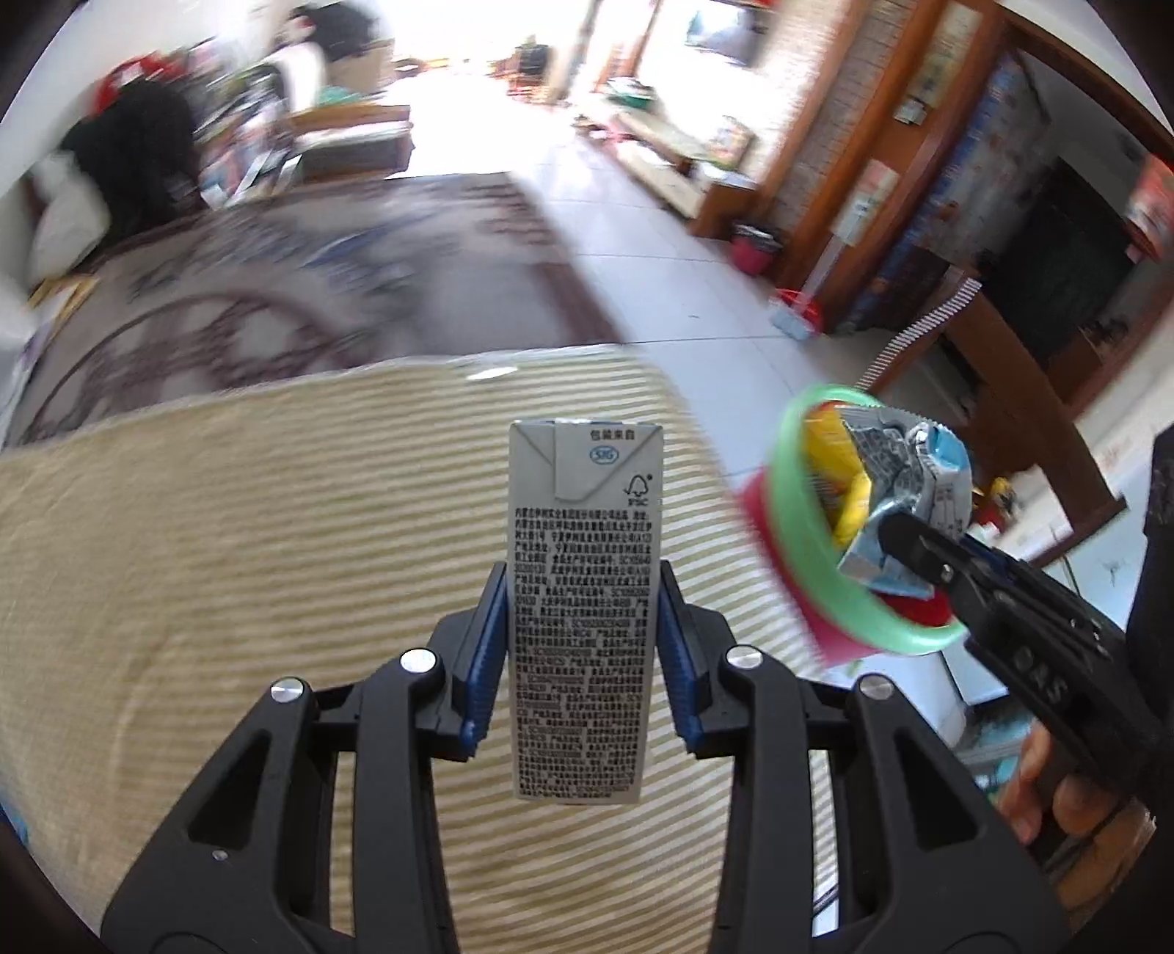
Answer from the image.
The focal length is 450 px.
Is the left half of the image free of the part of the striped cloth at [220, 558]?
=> no
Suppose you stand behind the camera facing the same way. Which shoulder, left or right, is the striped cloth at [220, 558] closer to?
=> left
